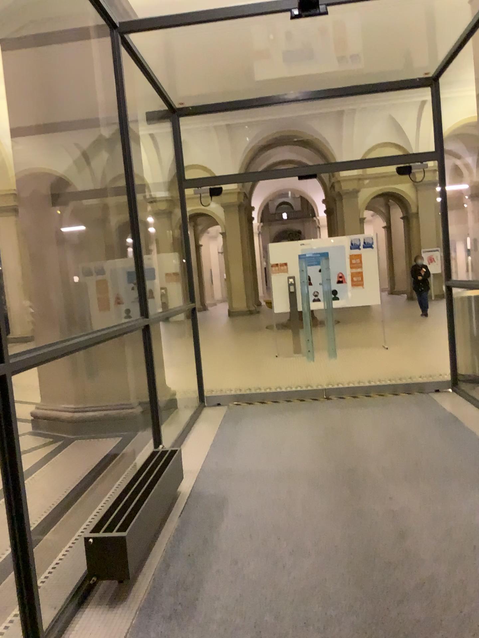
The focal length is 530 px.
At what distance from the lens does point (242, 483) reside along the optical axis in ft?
11.6

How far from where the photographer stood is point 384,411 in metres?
4.89

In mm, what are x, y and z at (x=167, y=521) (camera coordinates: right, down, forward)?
(-403, 1181, 3006)

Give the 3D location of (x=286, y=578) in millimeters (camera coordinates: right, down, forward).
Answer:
(219, 1201, 2398)

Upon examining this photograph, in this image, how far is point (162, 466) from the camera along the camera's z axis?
3.28m

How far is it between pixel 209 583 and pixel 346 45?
13.3 feet

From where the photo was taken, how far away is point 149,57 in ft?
13.8

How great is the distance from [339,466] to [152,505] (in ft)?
4.50

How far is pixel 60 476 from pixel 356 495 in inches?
88.2

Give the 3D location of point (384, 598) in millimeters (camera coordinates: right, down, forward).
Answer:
(602, 1183, 2197)

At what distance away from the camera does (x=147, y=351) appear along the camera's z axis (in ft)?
12.4

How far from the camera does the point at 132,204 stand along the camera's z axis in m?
3.87

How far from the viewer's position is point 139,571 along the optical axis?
2578mm

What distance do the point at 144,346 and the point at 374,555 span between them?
2011 mm

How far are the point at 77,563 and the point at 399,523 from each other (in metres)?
1.66

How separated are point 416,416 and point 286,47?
3.29 m

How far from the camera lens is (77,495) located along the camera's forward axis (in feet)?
9.65

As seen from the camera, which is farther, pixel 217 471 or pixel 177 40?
pixel 177 40

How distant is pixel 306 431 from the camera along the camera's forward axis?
455cm
